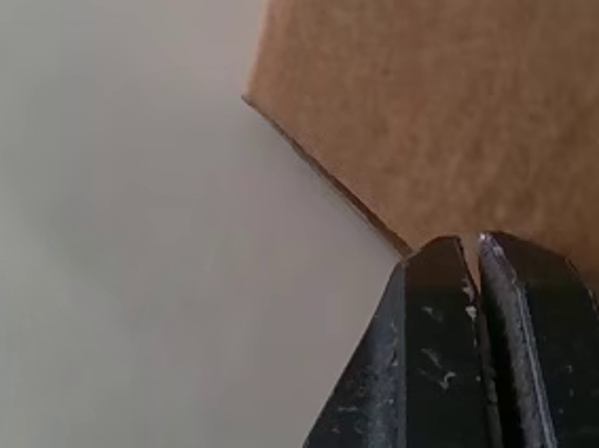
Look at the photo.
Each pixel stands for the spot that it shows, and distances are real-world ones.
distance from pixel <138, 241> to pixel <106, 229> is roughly 4 mm
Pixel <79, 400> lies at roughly 98 mm from the camera.
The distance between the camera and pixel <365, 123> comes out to 105 mm.
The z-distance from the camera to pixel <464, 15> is 82 mm.
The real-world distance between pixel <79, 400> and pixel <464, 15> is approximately 60 mm.
